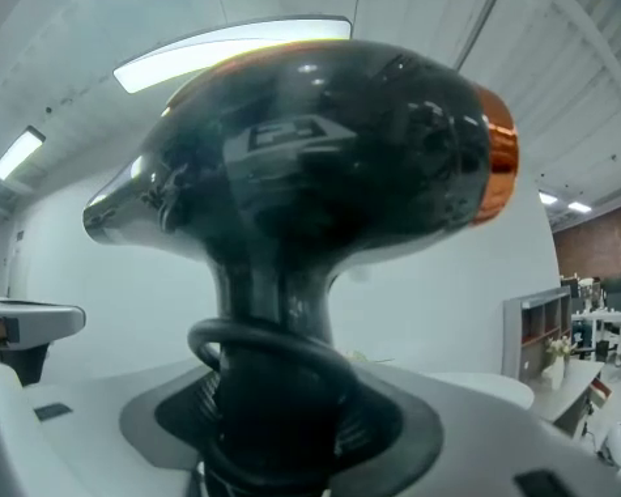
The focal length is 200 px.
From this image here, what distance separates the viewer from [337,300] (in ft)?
2.991

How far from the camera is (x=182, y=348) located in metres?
0.746

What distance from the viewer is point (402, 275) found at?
0.962m

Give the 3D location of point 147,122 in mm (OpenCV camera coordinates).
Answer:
(-1266, -1045, 1106)

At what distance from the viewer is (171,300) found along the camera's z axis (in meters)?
0.799

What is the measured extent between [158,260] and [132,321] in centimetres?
35.6

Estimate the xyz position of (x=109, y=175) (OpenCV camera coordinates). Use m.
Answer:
(-1.467, -0.569, 0.975)

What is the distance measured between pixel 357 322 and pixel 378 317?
0.106 m

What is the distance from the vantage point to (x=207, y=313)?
2.638 feet

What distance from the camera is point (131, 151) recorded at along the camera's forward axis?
1.043 meters

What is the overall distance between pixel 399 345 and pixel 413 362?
127 mm

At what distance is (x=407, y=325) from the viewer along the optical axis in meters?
0.903

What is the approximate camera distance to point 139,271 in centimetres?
80.6

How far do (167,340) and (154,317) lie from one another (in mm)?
138

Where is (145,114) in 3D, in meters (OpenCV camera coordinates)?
(-1.223, -1.067, 1.038)

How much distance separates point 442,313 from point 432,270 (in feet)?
0.759

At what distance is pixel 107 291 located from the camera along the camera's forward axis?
0.748 metres

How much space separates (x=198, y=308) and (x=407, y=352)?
40.74 inches
